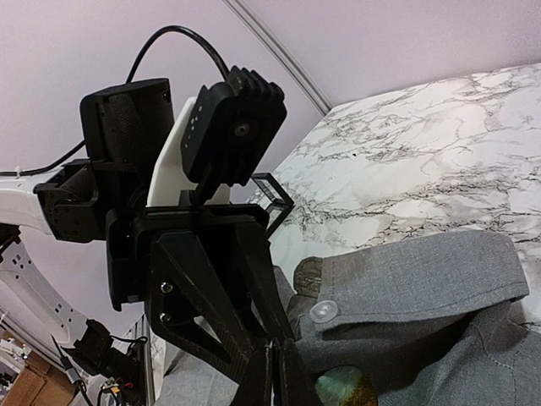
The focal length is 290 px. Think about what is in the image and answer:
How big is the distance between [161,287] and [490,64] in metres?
0.522

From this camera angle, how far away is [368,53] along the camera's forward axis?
1.701 ft

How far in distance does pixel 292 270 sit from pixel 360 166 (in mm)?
192

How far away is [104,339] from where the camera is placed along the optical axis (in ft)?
1.367

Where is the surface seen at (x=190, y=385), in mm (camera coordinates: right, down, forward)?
(-84, 189, 249)

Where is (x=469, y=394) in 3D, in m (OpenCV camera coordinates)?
(0.107, 0.104, 0.106)

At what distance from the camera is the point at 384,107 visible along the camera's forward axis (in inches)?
20.35

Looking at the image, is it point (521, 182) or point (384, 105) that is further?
point (384, 105)

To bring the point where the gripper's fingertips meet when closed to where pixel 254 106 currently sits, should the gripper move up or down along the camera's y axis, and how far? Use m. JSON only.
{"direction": "up", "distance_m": 0.091}

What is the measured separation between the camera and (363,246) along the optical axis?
0.984 feet

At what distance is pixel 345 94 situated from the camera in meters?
0.685

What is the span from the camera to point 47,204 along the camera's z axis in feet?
0.662

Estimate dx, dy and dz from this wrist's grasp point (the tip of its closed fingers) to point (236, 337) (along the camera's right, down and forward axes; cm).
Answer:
(-1.6, 0.2, 1.4)

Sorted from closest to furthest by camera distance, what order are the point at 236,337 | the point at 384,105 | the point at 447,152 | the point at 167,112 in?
the point at 236,337
the point at 167,112
the point at 447,152
the point at 384,105

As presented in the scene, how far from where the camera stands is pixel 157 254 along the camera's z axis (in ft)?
0.414

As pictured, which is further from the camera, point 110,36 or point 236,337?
point 110,36

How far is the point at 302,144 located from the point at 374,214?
41.1 cm

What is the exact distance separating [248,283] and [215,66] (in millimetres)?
651

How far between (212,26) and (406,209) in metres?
0.641

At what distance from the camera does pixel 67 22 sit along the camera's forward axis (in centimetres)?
47.4

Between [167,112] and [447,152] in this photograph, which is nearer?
[167,112]

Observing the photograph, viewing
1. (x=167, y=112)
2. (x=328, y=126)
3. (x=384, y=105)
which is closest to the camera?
(x=167, y=112)

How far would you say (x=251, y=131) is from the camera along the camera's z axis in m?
0.123

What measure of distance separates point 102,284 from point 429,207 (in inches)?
27.46

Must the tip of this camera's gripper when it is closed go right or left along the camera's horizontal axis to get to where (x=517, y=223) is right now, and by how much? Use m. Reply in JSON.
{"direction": "right", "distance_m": 0.199}

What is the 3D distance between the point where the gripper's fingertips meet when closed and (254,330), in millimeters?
29

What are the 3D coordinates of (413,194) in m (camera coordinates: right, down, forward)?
(0.159, -0.008, 0.298)
